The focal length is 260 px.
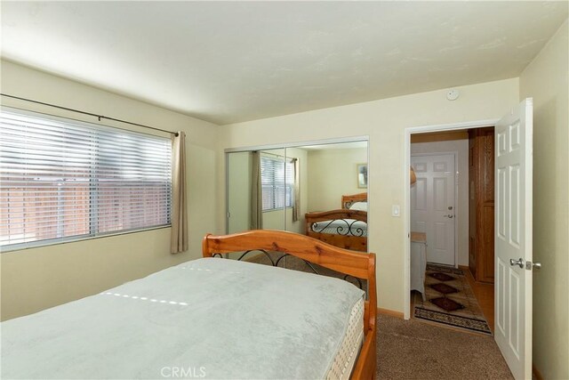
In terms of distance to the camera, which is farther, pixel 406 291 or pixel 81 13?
pixel 406 291

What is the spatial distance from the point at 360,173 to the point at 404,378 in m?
1.99

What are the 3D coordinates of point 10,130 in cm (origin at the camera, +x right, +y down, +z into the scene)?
(-223, -49, 209)

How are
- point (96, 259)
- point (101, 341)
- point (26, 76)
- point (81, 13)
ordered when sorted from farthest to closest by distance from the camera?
point (96, 259) → point (26, 76) → point (81, 13) → point (101, 341)

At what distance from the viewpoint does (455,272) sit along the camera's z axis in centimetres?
433

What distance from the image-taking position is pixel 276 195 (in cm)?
373

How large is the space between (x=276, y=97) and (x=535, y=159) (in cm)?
239

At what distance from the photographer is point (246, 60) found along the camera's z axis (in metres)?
2.05

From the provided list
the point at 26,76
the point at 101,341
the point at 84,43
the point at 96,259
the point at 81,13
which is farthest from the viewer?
the point at 96,259

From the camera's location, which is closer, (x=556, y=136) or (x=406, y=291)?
(x=556, y=136)

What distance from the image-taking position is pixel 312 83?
2.50 meters

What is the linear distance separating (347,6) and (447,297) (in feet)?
11.7

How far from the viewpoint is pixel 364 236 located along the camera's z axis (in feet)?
10.2

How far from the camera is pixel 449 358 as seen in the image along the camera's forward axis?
2.15 m

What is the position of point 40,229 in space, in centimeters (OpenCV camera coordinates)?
(-217, 35, 228)

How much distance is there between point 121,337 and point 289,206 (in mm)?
2711

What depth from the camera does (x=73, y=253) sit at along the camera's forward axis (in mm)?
2465

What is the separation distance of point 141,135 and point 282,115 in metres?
1.79

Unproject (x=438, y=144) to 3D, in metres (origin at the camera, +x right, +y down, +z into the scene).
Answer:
(2.80, -0.82, 4.67)

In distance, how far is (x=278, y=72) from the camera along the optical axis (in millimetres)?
2268

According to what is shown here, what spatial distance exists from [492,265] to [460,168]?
1678mm

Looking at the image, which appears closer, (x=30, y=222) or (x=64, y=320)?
(x=64, y=320)

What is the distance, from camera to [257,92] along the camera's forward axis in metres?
2.74
